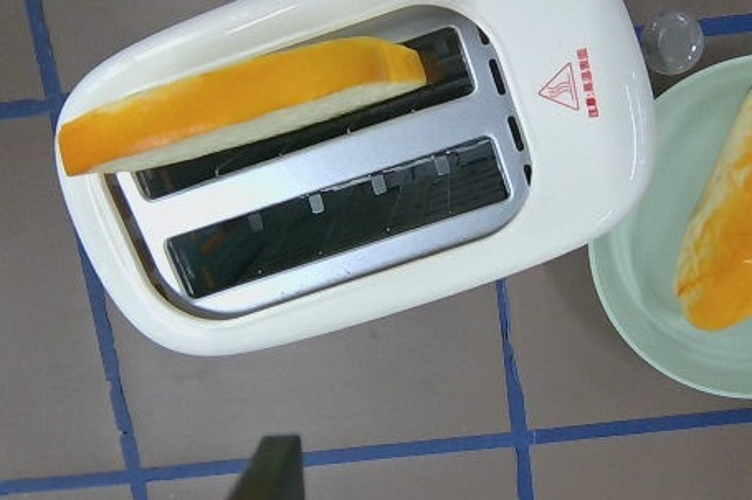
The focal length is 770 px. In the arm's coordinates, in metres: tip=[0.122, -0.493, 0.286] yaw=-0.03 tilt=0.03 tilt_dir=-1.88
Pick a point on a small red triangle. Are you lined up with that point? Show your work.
Small red triangle: pixel (561, 88)
Spot straight below the gripper: (509, 274)
Gap right in the image ~ 0.020 m
Gap up in the image ~ 0.070 m
Image right, in the arm's axes = (cos(yaw), sin(yaw)) = (cos(-0.03), sin(-0.03)) = (1.000, -0.030)
Image up, in the arm's axes = (-sin(yaw), cos(yaw)) = (0.030, 1.000)
Move = gap right * image right + gap up * image up = 0.020 * (1.000, -0.030) + 0.070 * (0.030, 1.000) = (0.022, 0.069) m
Target = tip + move = (0.122, -0.493) + (0.022, 0.069) = (0.144, -0.424) m
Length of the move = sqrt(0.022**2 + 0.069**2) = 0.072 m
Lined up (within 0.02 m)? 0.072 >= 0.02, so no
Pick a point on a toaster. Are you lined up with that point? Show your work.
Toaster: pixel (200, 228)
Spot straight below the gripper: (509, 274)
Gap right in the image ~ -0.117 m
Gap up in the image ~ 0.020 m
Image right, in the arm's axes = (cos(yaw), sin(yaw)) = (cos(-0.03), sin(-0.03)) = (1.000, -0.030)
Image up, in the arm's axes = (-sin(yaw), cos(yaw)) = (0.030, 1.000)
Move = gap right * image right + gap up * image up = -0.117 * (1.000, -0.030) + 0.020 * (0.030, 1.000) = (-0.116, 0.024) m
Target = tip + move = (0.122, -0.493) + (-0.116, 0.024) = (0.006, -0.469) m
Length of the move = sqrt((-0.116)**2 + 0.024**2) = 0.118 m
Lined up (within 0.02 m)? 0.118 >= 0.02, so no
